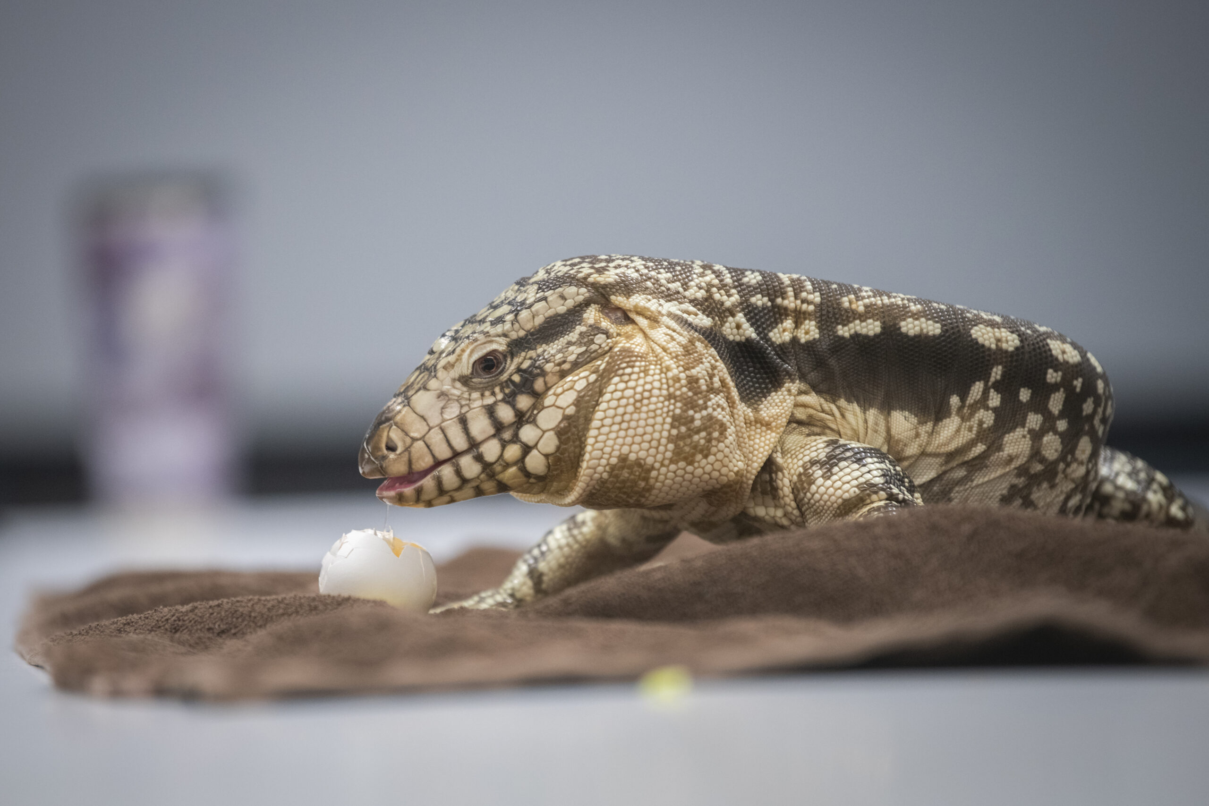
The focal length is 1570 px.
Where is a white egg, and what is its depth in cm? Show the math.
Location: (380, 569)
Edges: (323, 557), (435, 582)
Apparent span = sqrt((435 - 323)^2 + (582 - 557)^2) = 115 px
True span ≈ 5.1 cm
Distance from the camera = focal length * true span / apparent span = 1570 * 5.1 / 115 = 69.6 cm
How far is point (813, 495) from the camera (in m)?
0.681
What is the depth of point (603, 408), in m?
0.671
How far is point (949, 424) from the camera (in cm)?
72.8
